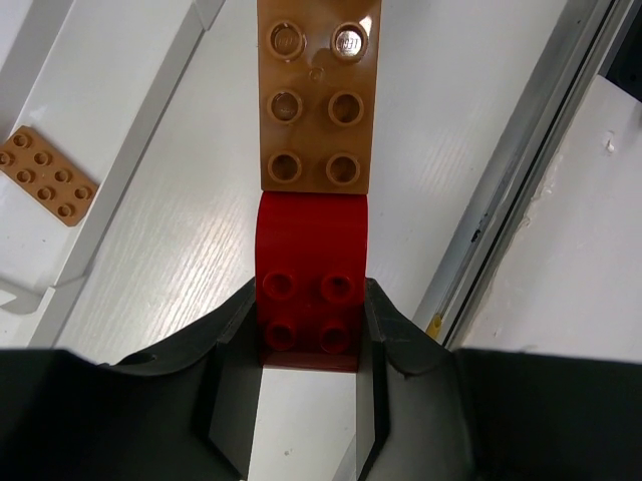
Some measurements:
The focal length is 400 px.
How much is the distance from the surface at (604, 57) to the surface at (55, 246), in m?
0.436

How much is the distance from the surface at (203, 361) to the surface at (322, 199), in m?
0.060

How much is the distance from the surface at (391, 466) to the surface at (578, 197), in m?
0.322

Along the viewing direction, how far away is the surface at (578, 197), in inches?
12.4

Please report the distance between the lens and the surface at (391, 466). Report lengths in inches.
2.8

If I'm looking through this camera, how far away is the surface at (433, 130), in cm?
30.2

